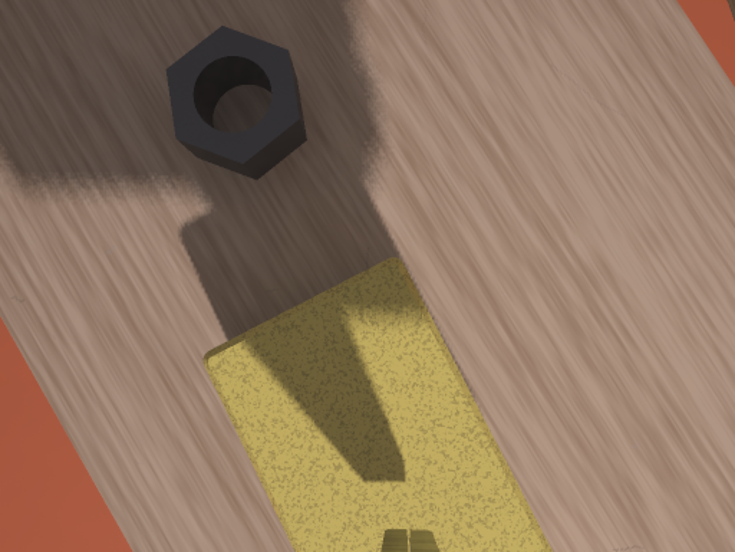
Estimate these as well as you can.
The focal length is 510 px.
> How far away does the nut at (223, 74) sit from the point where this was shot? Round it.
About 17 centimeters.
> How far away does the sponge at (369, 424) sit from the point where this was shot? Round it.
About 14 centimeters.
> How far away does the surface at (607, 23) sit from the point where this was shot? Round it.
About 18 centimeters.
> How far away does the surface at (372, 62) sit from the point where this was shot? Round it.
About 18 centimeters.
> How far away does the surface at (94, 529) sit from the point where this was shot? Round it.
About 17 centimeters.
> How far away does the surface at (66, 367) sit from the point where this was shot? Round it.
About 17 centimeters.
